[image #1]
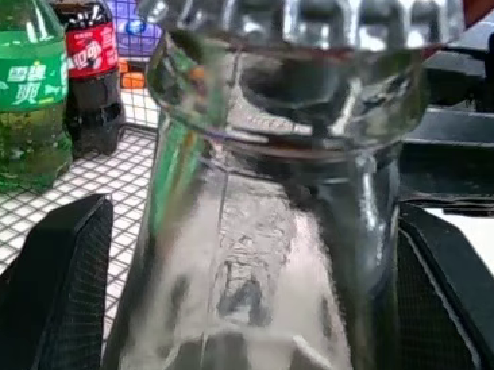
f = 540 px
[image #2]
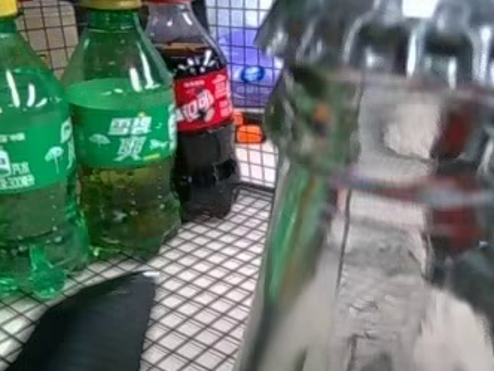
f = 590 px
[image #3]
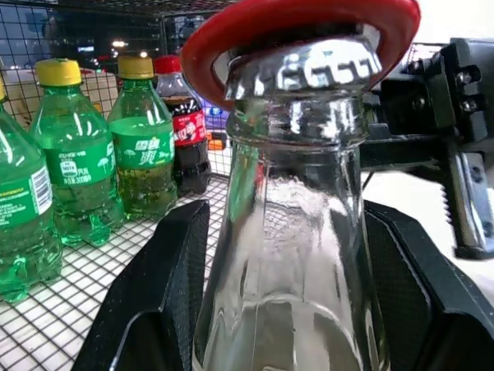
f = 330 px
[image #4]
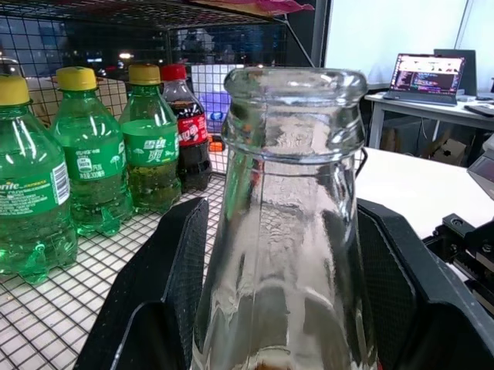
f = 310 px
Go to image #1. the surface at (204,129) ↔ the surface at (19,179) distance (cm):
31.5
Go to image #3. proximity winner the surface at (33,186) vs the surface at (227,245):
surface at (227,245)
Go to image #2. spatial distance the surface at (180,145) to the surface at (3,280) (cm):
13.5
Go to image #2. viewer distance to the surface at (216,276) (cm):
35.3
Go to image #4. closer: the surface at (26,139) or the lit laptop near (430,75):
surface at (26,139)
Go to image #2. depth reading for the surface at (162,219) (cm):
37.3
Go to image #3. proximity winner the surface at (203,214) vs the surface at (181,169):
surface at (203,214)
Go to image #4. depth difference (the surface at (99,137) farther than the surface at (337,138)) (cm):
20.3
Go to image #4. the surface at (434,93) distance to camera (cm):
135.9
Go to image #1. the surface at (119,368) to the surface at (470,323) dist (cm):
5.0
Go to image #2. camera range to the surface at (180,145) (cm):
39.0
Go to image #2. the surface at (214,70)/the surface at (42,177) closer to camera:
surface at (42,177)
